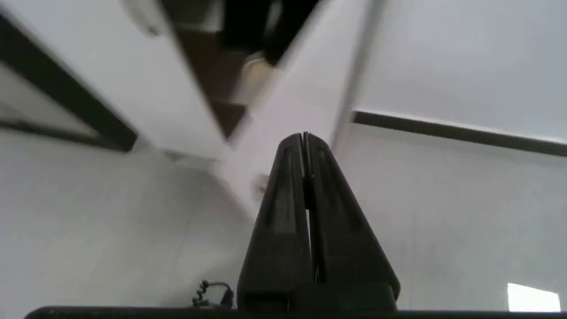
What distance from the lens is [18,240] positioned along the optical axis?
37.88 inches

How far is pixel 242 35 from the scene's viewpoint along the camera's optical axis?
45.5cm

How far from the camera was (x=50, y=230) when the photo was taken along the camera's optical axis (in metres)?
0.96

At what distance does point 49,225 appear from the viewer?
3.166 ft

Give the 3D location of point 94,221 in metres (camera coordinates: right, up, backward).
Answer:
(-0.625, -0.209, -0.950)

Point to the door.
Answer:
(301,80)

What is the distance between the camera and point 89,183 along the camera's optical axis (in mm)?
993

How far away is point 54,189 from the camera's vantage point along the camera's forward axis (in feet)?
3.29

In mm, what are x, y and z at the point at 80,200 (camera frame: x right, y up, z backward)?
(-692, -142, -979)

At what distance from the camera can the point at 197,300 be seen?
2.784ft

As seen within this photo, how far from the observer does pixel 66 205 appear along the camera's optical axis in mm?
980
